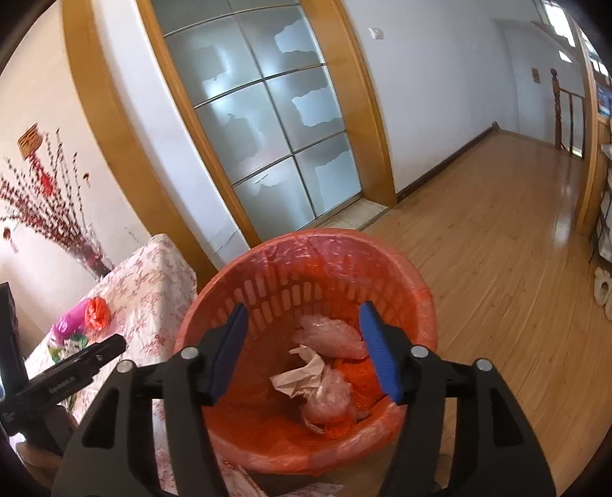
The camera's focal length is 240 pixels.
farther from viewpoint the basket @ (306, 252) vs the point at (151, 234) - The point at (151, 234)
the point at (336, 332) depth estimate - 0.354m
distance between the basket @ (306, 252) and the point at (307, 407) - 0.244m
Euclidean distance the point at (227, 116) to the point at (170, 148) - 0.458m
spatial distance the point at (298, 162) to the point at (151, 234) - 0.976m
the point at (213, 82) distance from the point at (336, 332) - 1.304m
